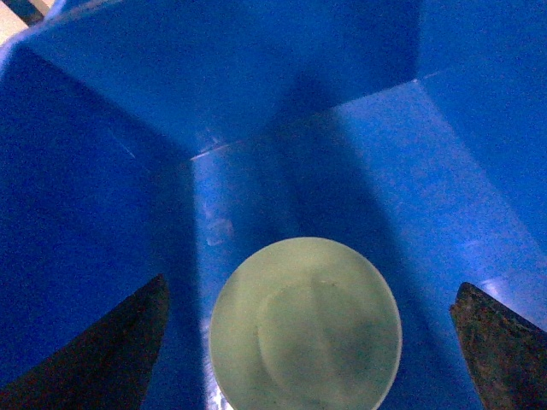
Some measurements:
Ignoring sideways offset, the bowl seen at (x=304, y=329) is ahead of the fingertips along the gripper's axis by 10.1 cm.
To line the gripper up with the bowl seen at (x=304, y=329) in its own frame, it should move 0.9 cm right and 13.4 cm down.
